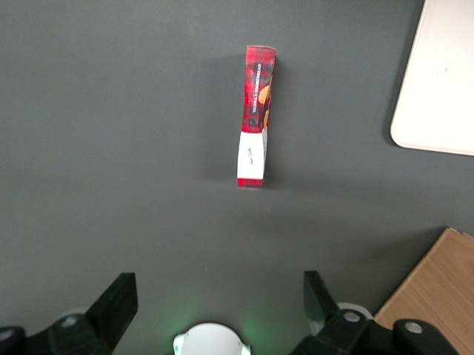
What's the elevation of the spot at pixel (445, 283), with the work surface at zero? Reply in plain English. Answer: It's 8.5 centimeters up.
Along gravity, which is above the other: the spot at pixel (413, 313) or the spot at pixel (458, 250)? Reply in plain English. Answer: It's the spot at pixel (413, 313).
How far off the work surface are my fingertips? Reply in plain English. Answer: The drop is 39.8 centimeters.
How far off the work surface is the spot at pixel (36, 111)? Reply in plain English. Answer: It's 0.0 centimeters up.
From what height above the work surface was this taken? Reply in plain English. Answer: The camera is at 53.6 centimeters.
